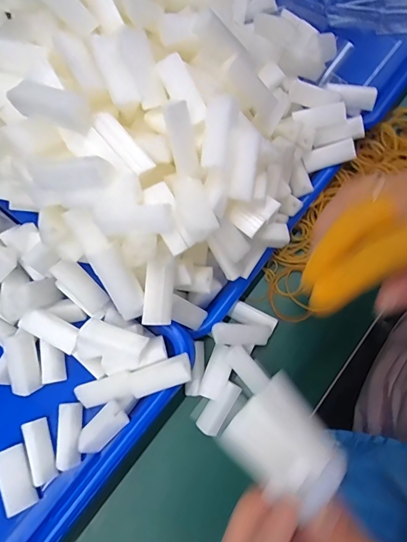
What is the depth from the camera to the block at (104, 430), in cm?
27.4
